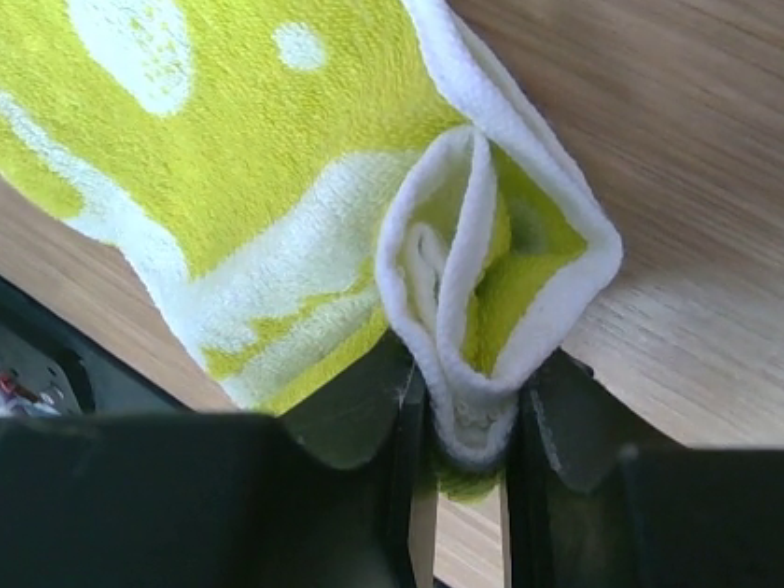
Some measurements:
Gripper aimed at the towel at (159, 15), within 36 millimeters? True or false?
False.
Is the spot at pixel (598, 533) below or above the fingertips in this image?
Below.
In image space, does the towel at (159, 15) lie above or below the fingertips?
Above.
